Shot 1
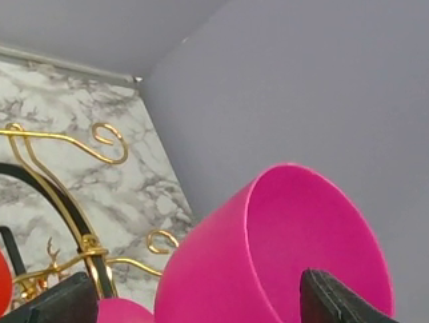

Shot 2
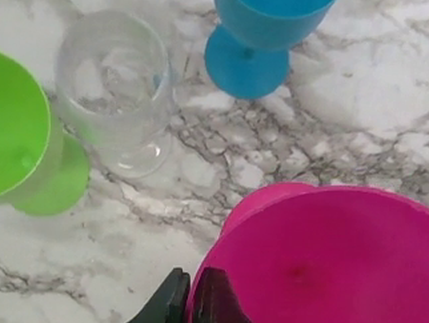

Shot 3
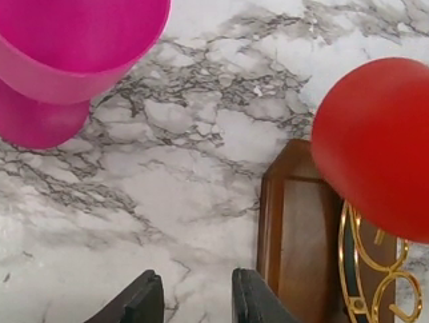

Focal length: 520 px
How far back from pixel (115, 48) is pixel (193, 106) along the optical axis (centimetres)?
14.1
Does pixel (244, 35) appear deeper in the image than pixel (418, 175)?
yes
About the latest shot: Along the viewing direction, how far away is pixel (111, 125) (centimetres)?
38.3
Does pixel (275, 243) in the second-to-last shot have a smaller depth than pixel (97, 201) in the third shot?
yes
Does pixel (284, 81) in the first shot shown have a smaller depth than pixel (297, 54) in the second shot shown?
no
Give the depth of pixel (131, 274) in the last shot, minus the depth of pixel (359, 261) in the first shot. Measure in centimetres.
14.1
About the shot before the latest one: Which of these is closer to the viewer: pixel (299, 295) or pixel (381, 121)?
pixel (299, 295)
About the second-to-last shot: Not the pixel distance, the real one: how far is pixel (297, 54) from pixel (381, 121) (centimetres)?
9.6
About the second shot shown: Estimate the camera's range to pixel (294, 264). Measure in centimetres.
17.1
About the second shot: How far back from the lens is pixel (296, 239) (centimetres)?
16.6
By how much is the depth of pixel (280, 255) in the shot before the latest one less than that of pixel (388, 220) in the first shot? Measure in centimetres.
69.7
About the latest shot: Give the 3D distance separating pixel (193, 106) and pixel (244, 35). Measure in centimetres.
8.1
